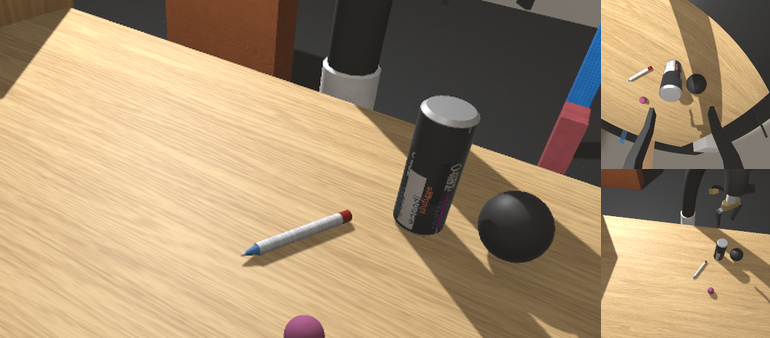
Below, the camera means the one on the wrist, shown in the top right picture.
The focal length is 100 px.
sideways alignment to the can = 2.0cm left
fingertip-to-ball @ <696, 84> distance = 17.4cm
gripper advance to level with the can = 9.1cm
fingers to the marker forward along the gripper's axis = 20.1cm
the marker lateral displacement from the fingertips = 13.7cm left
